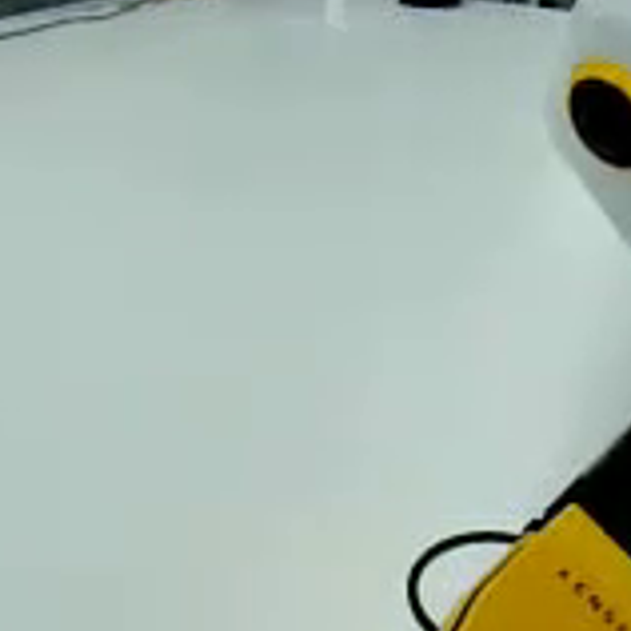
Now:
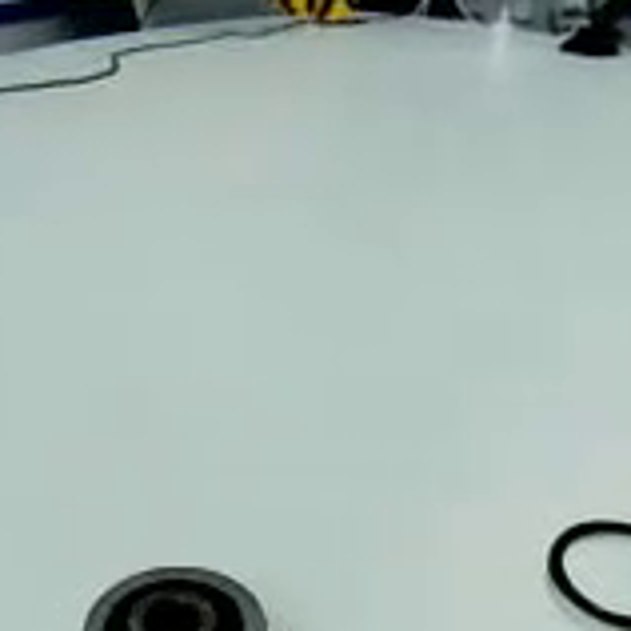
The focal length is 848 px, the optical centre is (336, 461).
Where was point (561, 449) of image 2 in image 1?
[408, 450]
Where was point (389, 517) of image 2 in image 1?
[206, 561]
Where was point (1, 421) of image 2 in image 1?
out of view
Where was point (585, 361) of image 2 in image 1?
[432, 339]
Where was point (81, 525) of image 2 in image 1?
out of view
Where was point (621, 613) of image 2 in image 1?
out of view
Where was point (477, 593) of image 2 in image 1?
out of view
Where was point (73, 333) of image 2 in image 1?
out of view
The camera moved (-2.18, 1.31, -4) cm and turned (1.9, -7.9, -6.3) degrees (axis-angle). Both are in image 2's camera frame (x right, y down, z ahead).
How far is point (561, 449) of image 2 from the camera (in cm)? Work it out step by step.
Same point in image 1: (408, 450)
Lens distortion: small
Corrected for the turn = (408, 450) rotated by (-1.9, 7.9, 6.3) degrees = (527, 493)
Disparity in y = 493 − 449 = 44 px
Pixels from centre = 493 − 461 = 32 px
Depth = (focal length × move down − pixels from centre × move ahead) / disparity = (848 × 1.31 − 32 × (-4)) / 44 = (1110.88 − (-128)) / 44 = 1238.88 / 44 = 28.2 cm
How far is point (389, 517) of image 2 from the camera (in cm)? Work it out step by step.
Same point in image 1: (206, 561)
Lens distortion: small
Corrected for the turn = (206, 561) rotated by (-1.9, 7.9, 6.3) degrees = (312, 580)
Disparity in x = 312 − 389 = -77 px
Pixels from centre = 312 − 336 = -24 px
Depth = (focal length × move right − pixels from centre × move ahead) / disparity = (848 × (-2.18) − (-24) × (-4)) / (-77) = (-1848.64 − 96) / (-77) = -1944.64 / (-77) = 25.3 cm
